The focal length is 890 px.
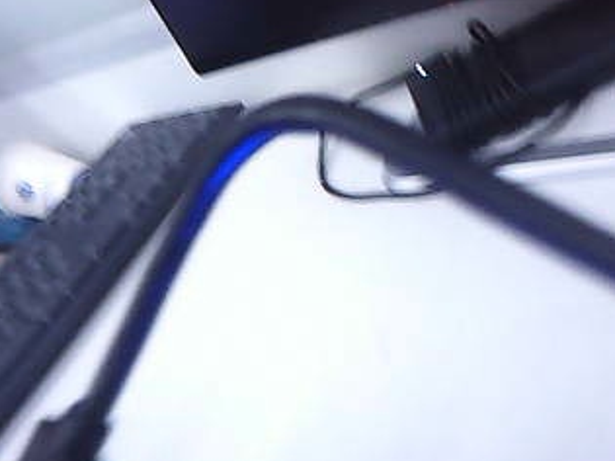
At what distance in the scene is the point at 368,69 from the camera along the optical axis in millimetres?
643

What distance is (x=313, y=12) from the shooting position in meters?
0.51

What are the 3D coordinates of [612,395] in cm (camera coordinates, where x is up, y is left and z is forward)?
(-6.1, -11.3, 33.8)

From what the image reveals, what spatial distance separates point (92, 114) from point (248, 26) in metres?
0.32

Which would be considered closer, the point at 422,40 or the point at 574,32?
the point at 574,32

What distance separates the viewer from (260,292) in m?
0.51

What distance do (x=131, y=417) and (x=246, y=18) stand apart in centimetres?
24.5

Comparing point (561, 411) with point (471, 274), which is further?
point (471, 274)

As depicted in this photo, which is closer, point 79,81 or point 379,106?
point 379,106

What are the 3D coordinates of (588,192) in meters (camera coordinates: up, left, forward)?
(0.019, -0.136, 0.436)

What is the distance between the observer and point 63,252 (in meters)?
0.63

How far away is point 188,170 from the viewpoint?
2.176 feet

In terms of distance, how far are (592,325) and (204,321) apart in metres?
0.23

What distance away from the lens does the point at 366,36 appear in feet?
2.04

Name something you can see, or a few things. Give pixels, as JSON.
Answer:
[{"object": "thin black data cable", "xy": [305, 112]}]

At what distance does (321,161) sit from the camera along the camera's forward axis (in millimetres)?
590

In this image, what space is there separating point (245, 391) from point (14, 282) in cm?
26.4

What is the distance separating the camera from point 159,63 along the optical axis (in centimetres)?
73.4
